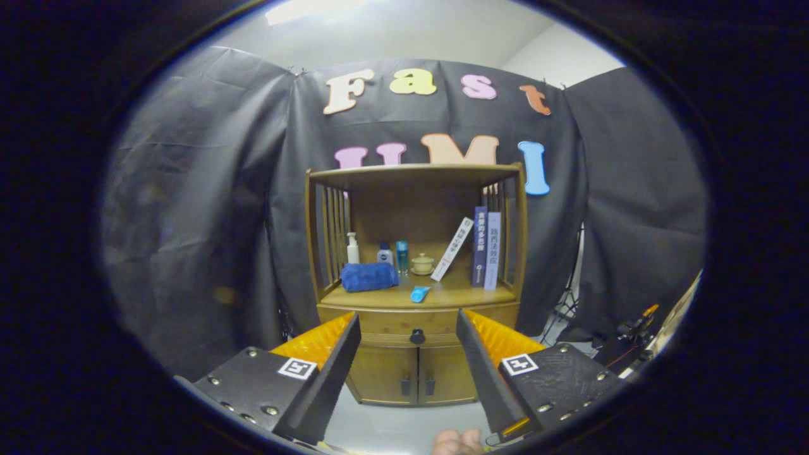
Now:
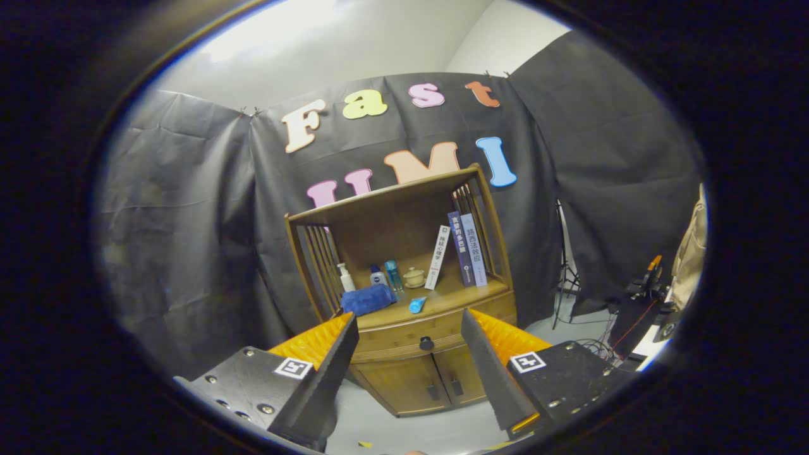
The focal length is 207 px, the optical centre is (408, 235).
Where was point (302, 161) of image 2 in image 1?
[337, 124]
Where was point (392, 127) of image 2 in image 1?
[437, 109]
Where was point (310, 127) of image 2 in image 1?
[353, 93]
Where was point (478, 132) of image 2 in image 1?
[523, 135]
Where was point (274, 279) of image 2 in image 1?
[279, 234]
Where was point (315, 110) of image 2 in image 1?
[362, 79]
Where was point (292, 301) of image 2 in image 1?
[289, 263]
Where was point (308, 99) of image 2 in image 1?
[357, 67]
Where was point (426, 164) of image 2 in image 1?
[463, 153]
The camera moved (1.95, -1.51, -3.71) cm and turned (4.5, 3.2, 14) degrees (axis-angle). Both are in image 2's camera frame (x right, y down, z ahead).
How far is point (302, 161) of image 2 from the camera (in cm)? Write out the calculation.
Same point in image 1: (337, 124)
Lens distortion: too large to triangulate
Estimated depth ≈ 82.0 cm
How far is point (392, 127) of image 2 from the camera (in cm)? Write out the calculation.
Same point in image 1: (437, 109)
Lens distortion: too large to triangulate
Estimated depth ≈ 85.5 cm
